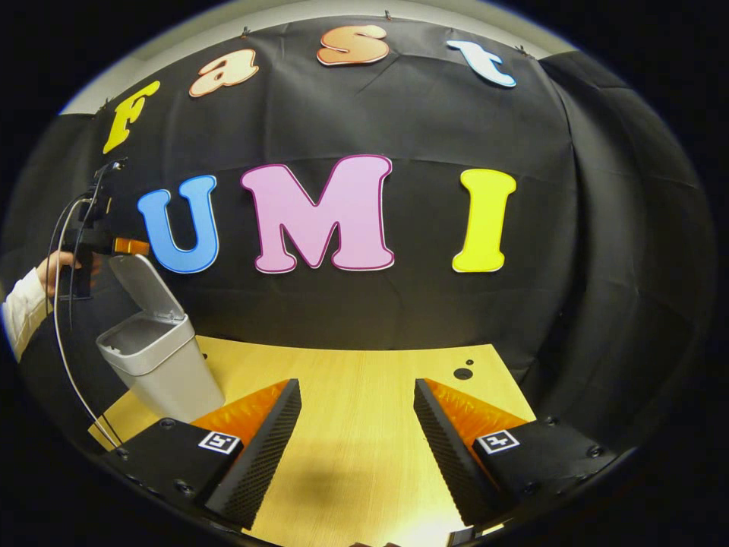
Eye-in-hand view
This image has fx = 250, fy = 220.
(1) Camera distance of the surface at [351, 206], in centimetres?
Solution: 62.4cm
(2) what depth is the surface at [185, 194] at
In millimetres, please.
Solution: 536mm
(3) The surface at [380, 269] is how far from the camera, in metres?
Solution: 0.697m
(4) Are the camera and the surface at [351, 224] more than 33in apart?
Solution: no
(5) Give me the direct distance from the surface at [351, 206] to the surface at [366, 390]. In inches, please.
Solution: 22.8in
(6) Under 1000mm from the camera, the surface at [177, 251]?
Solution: yes
